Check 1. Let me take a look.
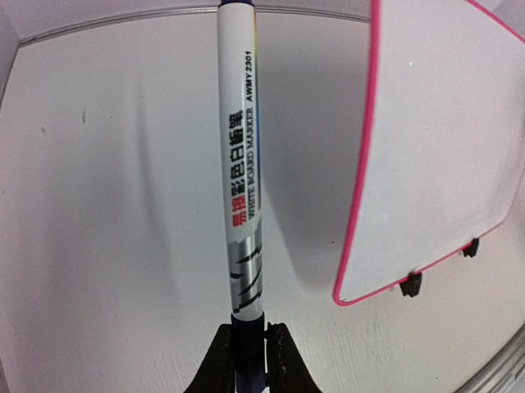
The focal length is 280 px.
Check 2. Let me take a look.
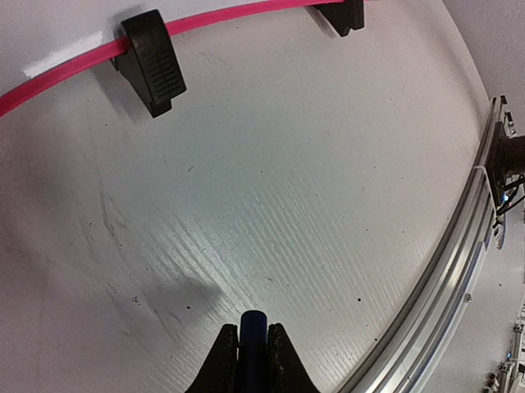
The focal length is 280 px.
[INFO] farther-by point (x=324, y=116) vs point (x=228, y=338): 9.2 cm
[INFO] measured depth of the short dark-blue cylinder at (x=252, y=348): 8.1 cm
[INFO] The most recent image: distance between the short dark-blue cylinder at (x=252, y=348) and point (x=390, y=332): 16.3 cm
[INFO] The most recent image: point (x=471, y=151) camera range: 30.6 cm
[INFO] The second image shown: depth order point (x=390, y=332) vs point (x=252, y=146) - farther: point (x=390, y=332)
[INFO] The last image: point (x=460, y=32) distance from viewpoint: 39.7 cm
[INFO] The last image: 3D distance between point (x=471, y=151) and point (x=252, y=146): 34.2 cm
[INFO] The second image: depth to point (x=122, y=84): 11.6 cm
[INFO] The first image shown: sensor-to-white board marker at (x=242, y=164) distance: 6.9 cm
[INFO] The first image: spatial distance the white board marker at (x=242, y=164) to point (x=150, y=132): 28.5 cm
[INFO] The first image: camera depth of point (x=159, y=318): 25.6 cm
